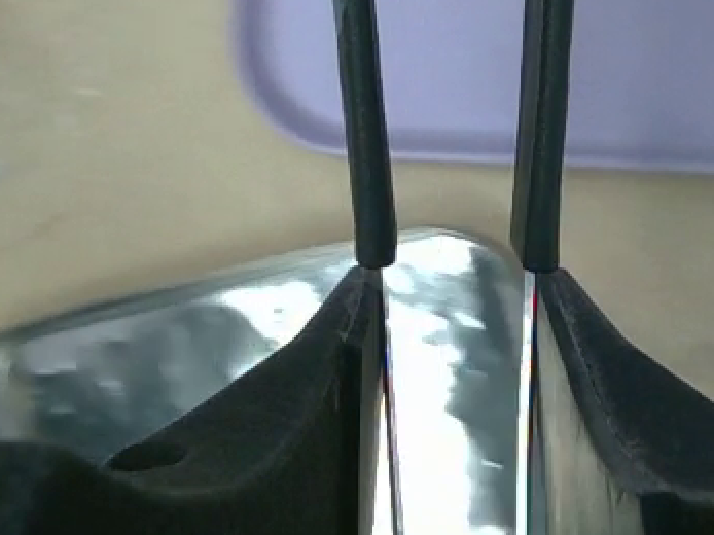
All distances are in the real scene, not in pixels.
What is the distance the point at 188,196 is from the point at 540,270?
6.86 inches

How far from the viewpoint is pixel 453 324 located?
271 millimetres

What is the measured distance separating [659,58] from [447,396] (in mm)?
119

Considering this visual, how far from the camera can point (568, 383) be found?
0.307 feet

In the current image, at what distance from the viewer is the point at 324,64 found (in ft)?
0.883

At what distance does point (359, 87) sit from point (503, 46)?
0.144m

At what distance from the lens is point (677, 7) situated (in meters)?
0.241

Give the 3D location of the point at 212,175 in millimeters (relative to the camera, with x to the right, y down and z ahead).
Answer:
(-44, -29, 286)

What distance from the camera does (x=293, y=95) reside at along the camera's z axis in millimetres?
273

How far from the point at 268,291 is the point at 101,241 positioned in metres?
0.059

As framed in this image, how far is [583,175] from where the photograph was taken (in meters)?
0.260

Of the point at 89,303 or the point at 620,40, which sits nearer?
the point at 620,40

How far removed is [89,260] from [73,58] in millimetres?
64

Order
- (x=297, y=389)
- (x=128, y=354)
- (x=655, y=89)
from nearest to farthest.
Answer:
1. (x=297, y=389)
2. (x=655, y=89)
3. (x=128, y=354)

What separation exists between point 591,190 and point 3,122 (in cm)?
18.9

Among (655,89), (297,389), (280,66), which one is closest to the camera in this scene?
(297,389)

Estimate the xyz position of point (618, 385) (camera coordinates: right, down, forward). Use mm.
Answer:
(27, 12, 91)

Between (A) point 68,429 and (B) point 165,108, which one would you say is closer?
(B) point 165,108

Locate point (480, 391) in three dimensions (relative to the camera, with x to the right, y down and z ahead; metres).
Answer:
(0.038, 0.038, 0.273)

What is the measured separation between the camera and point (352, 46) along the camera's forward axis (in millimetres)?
123

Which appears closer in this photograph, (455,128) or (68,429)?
(455,128)

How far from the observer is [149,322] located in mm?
296

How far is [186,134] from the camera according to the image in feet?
0.939
